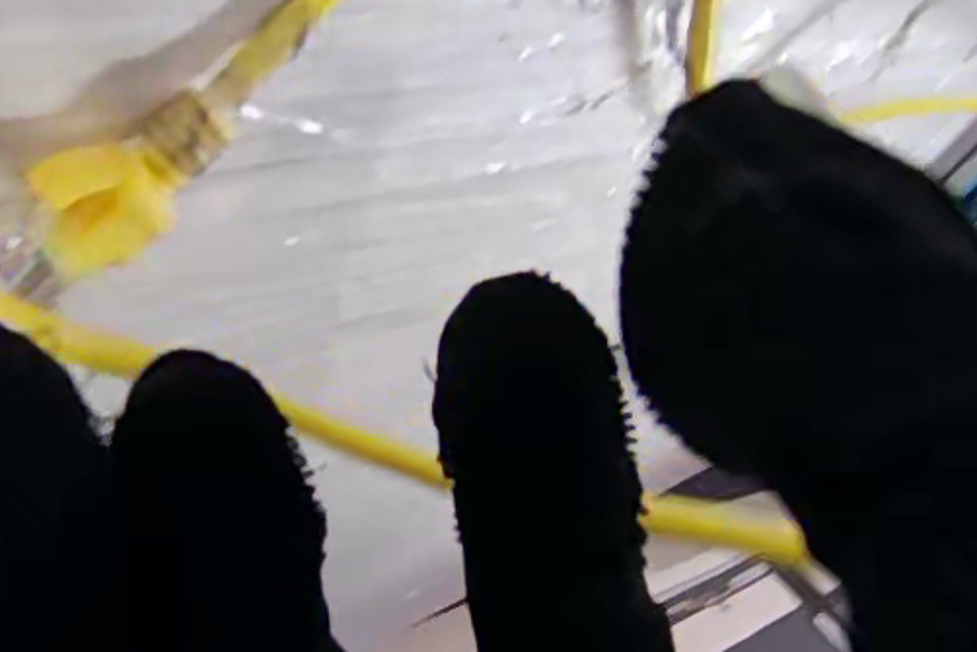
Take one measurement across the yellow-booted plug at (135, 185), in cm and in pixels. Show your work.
True size ≈ 3.0 cm
Opposite edges: (45, 230), (227, 141)
Size in pixels = sqrt((227 - 45)^2 + (230 - 141)^2) = 203 px
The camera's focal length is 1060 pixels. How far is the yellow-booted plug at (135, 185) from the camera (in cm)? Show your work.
Distance = focal length * true size / size in pixels = 1060 * 3.0 / 203 = 15.7 cm
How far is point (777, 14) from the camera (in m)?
0.250
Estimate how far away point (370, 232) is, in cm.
21.3
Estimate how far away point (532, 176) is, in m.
0.238
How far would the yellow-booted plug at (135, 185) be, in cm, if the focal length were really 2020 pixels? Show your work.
Distance = focal length * true size / size in pixels = 2020 * 3.0 / 203 = 29.9 cm
